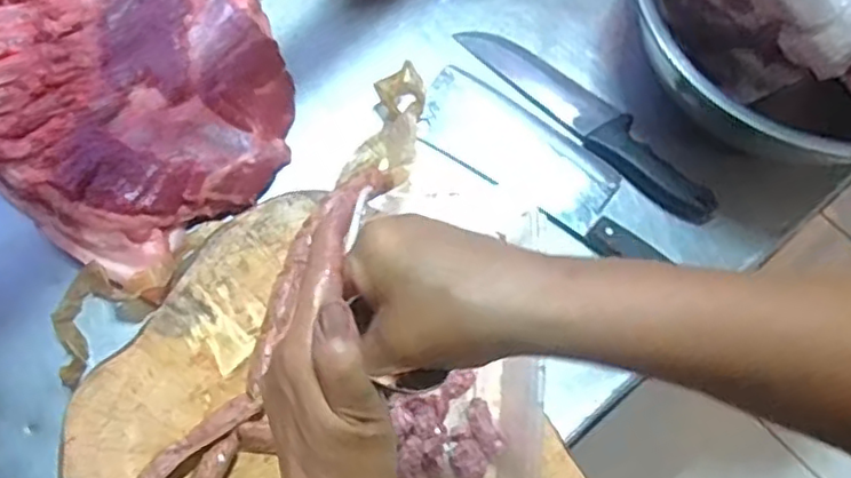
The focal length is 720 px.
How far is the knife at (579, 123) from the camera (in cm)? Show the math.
Edge pixels: (480, 31), (712, 217)
Actual size across the view ≈ 31.1 cm
Apparent size = √((712 - 480)² + (217 - 31)²) = 297 px
Depth = focal length · actual size / apparent size = 720 · 31.1 / 297 = 75.4 cm
